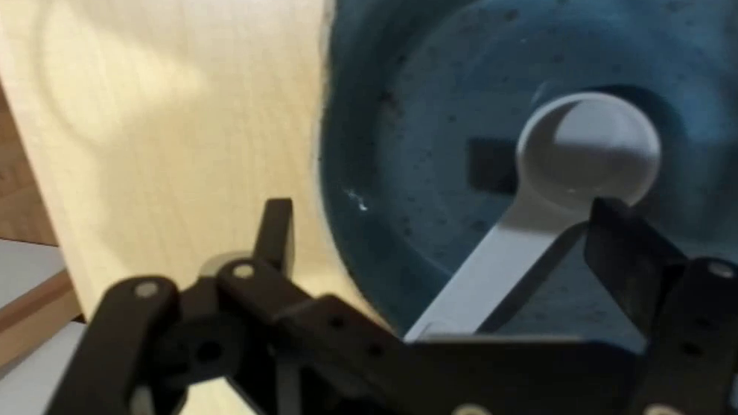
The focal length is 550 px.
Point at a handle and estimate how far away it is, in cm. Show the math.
Position in the image: (518, 240)
Opposite edges: (470, 256), (508, 293)
Size in the image = √((508 − 470)² + (293 − 256)²) = 53 px
Real size ≈ 2.0 cm
Depth = focal length × real size / size in the image = 550 × 2.0 / 53 = 20.8 cm
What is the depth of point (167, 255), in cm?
30.9
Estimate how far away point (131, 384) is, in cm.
8.4
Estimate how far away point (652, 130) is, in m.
0.172
